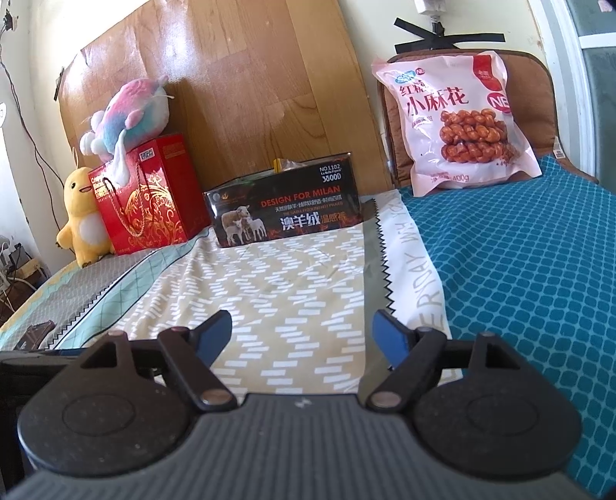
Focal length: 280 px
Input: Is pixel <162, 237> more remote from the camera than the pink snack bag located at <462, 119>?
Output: yes
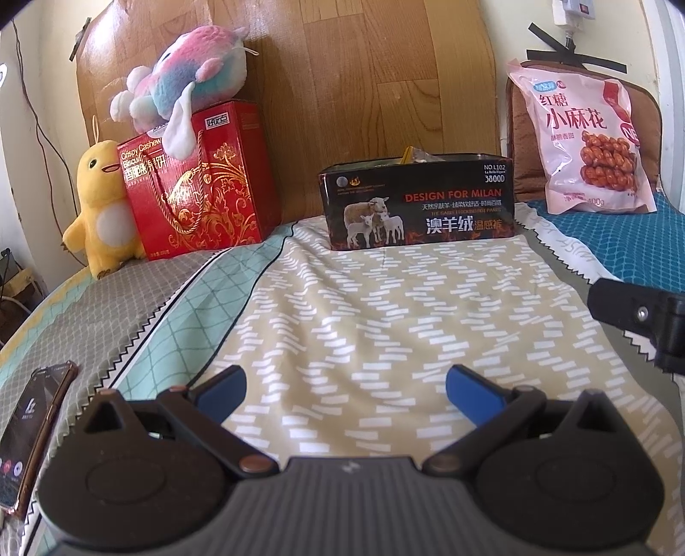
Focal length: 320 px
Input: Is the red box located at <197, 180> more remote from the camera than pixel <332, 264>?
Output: yes
